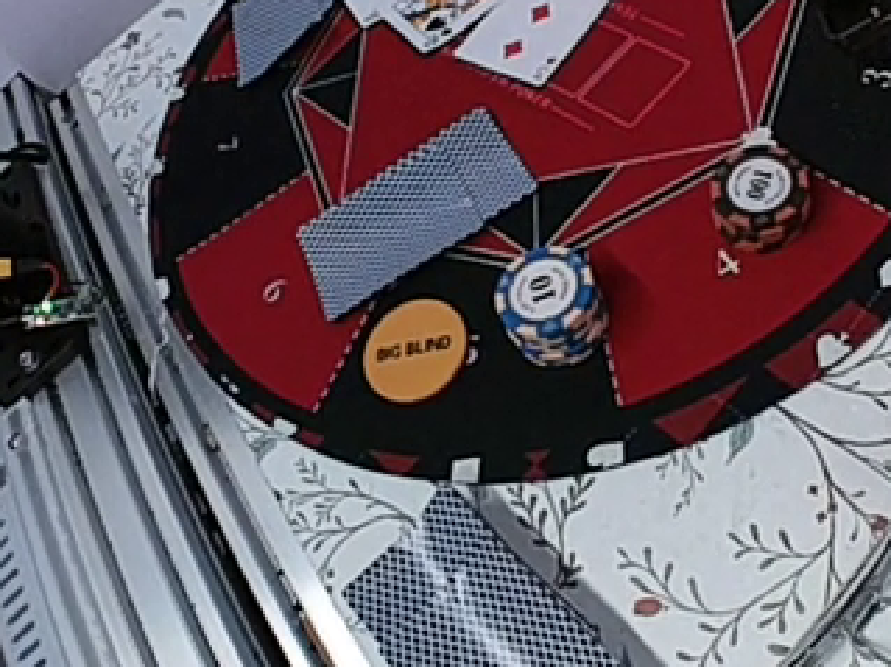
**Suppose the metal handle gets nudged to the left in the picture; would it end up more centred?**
yes

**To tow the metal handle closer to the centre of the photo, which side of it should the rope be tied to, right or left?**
left

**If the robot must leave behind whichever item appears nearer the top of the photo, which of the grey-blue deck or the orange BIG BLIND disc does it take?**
the grey-blue deck

